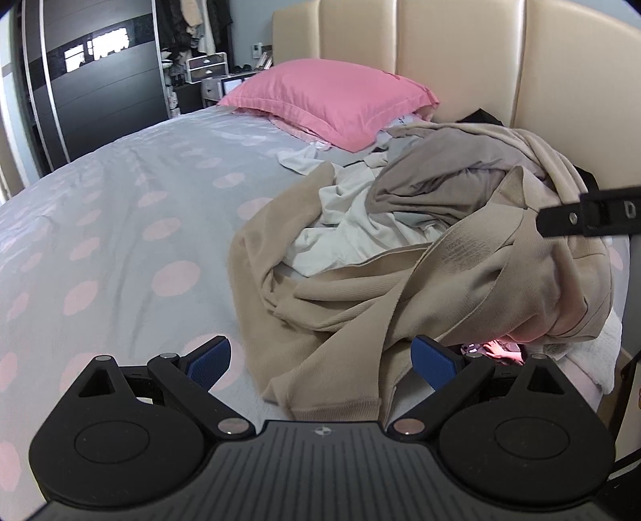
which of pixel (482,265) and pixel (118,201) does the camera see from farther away pixel (118,201)
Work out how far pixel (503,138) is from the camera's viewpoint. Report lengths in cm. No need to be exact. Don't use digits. thirty centimetres
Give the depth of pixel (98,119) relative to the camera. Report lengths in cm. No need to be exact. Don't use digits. one hundred fifty-four centimetres
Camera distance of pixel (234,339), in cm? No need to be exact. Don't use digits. twenty-nine centimetres
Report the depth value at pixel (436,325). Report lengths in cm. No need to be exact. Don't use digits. twenty centimetres
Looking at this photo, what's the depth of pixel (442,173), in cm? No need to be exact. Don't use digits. thirty-one centimetres
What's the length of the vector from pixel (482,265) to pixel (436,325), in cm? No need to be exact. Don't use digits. six centimetres
